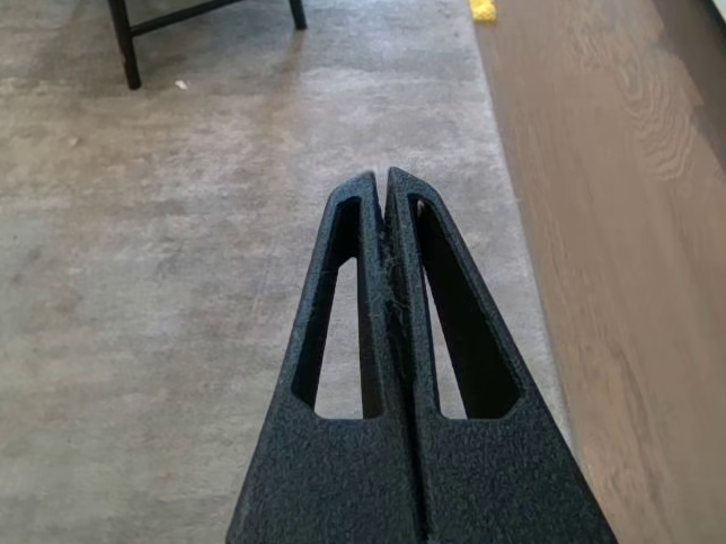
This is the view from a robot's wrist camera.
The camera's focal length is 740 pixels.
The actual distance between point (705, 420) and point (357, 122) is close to 0.81 m.
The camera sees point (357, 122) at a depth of 1.47 m.
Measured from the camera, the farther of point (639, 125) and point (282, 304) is point (639, 125).
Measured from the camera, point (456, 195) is 1.25 m away.
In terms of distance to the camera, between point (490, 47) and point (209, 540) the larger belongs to point (490, 47).
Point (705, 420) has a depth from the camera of 1.12 m.
